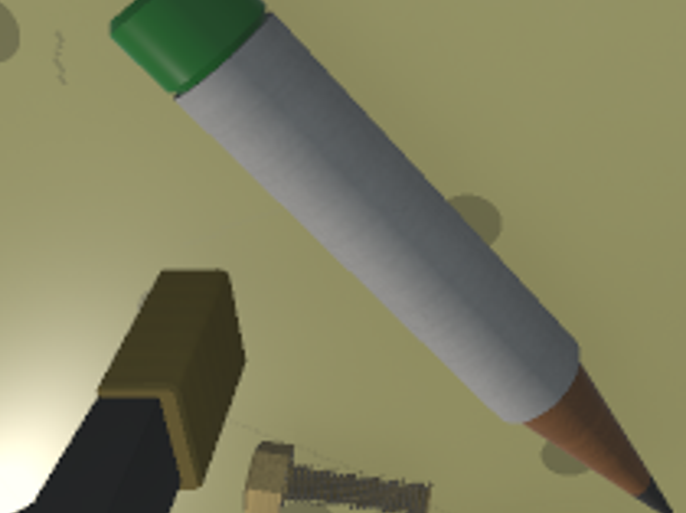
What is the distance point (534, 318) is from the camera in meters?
0.113

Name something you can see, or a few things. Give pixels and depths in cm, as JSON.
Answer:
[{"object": "bolt", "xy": [318, 485], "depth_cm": 14.2}, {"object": "marker", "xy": [370, 207], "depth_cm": 10.2}]

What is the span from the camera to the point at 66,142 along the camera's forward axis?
12.0cm

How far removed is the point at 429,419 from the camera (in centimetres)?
13.9

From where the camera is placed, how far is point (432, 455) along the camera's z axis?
14.3 centimetres
